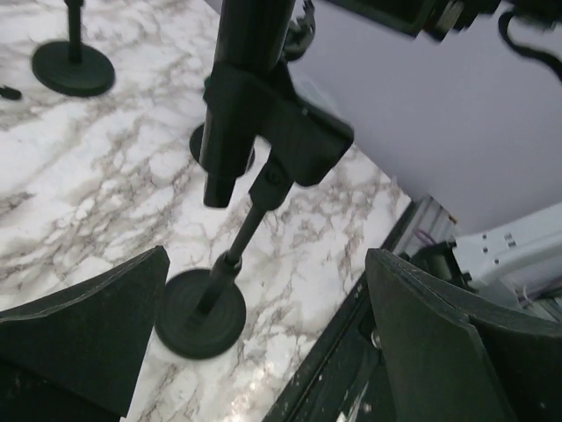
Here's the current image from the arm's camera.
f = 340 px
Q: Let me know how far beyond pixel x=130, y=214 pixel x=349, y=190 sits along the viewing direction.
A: About 22.4 centimetres
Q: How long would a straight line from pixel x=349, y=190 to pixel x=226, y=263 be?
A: About 42.3 centimetres
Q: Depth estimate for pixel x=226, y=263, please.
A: About 29.7 centimetres
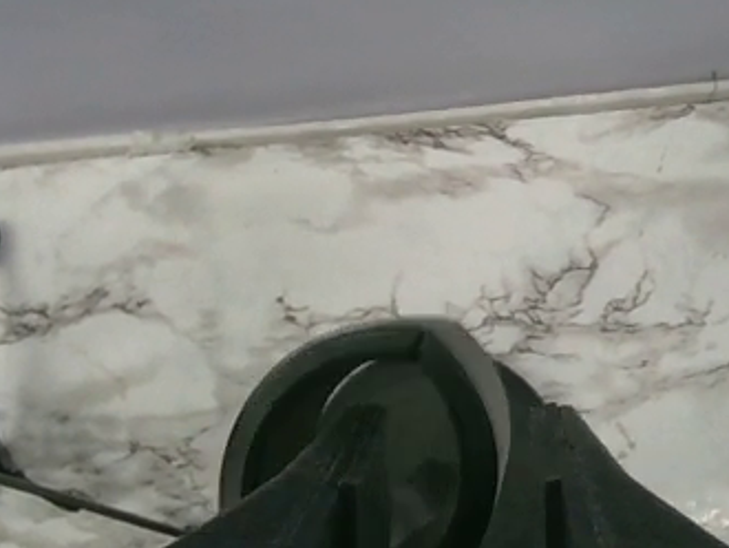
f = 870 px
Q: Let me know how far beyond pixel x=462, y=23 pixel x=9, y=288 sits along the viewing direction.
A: About 6.5 centimetres
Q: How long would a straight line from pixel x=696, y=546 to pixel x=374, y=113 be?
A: About 37.1 centimetres
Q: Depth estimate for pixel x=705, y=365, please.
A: About 37.0 centimetres
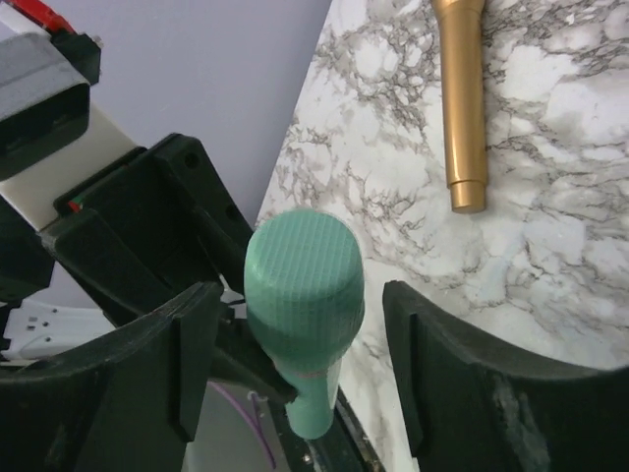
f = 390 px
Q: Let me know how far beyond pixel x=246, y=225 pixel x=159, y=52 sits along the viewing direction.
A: About 42.0 centimetres
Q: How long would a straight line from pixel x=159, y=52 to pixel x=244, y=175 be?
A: About 25.3 centimetres
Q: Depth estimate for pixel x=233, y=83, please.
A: About 67.8 centimetres
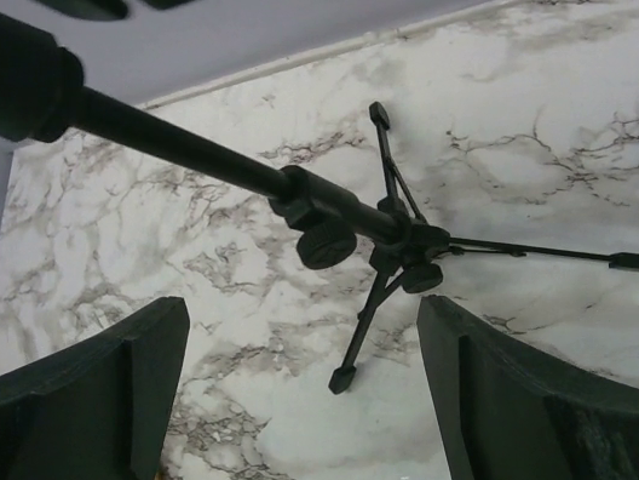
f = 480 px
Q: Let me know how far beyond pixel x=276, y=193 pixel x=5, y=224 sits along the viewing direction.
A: About 49.4 centimetres
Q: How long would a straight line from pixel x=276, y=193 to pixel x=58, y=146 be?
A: About 55.7 centimetres
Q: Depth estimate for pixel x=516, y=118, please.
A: About 28.8 centimetres
